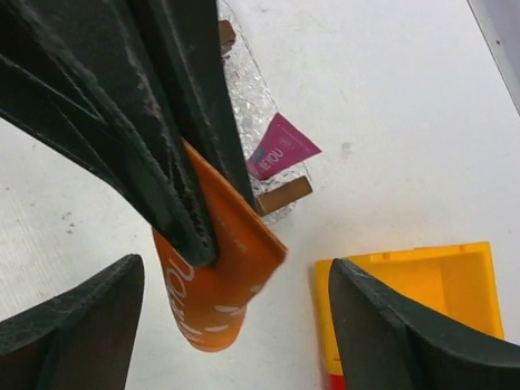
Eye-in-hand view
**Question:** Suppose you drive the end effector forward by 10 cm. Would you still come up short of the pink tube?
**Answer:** yep

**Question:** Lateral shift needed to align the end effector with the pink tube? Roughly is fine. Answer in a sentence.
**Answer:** The side offset from the fingertips to the pink tube works out to 4 cm to the right.

